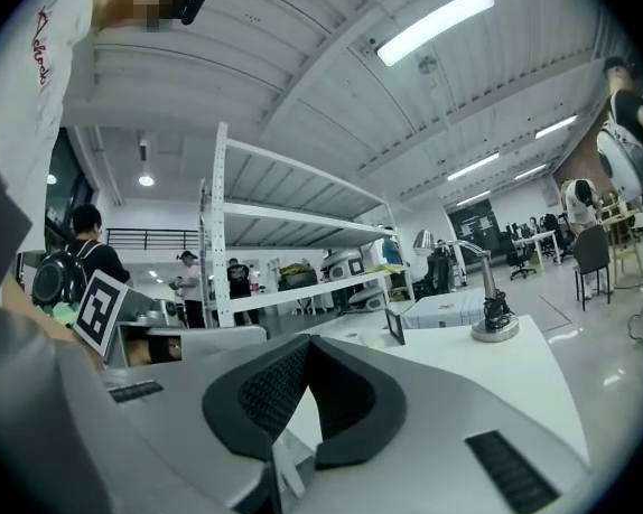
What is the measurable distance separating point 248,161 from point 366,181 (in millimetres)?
3040

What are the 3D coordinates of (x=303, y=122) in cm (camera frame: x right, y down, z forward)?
(-20.9, -163.7, 170.4)

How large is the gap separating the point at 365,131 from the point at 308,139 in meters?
0.827

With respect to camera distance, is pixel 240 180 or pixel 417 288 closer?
pixel 240 180

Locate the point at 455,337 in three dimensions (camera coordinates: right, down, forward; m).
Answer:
(0.435, 0.265, 0.447)

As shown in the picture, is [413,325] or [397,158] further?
[397,158]

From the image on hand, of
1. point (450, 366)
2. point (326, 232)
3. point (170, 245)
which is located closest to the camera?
point (450, 366)

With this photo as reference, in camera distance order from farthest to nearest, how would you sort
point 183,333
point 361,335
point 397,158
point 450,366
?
point 397,158, point 361,335, point 450,366, point 183,333

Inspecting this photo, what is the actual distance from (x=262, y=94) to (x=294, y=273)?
70.67 inches

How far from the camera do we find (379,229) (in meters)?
1.645

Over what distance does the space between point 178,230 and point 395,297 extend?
21.906ft

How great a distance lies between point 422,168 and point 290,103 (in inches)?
124.11

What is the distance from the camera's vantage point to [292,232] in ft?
4.037

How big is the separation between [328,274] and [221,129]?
135.2 cm

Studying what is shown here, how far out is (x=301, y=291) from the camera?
0.824 meters

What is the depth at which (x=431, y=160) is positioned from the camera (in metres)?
2.846

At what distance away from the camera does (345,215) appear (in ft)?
7.324

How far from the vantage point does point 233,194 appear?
47.94 inches

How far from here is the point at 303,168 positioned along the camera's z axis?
1.092 metres

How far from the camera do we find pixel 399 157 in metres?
2.408

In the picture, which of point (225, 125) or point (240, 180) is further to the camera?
point (240, 180)

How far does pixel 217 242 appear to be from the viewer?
0.599 meters

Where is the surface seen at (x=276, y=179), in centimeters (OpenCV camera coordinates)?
(-34.1, -58.5, 117.5)
